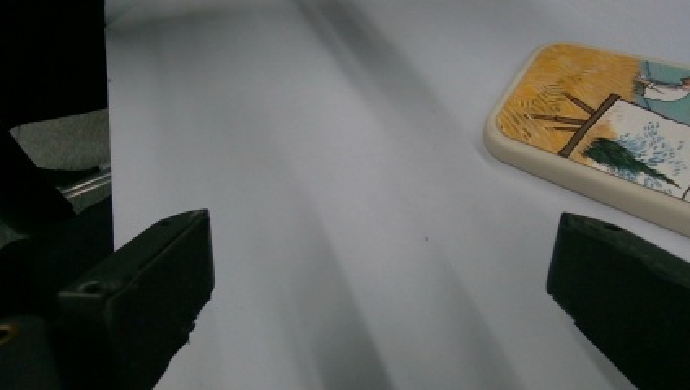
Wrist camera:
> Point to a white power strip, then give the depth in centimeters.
No white power strip in view, so I can't say.
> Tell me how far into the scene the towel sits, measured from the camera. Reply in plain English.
I can't tell, because I don't see any towel.
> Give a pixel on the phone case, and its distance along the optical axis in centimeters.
601,138, 14.4 cm
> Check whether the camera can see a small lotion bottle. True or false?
false
